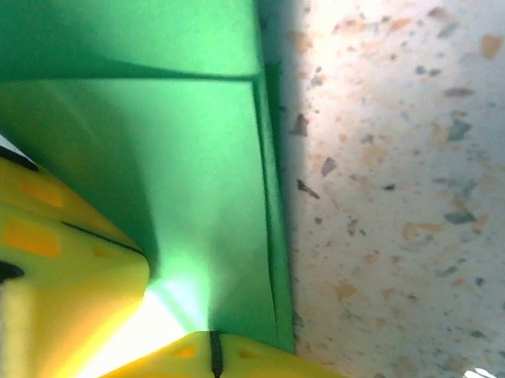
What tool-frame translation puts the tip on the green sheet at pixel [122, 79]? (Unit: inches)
0.7 inches to the left, then 2.5 inches up, then 0.0 inches back

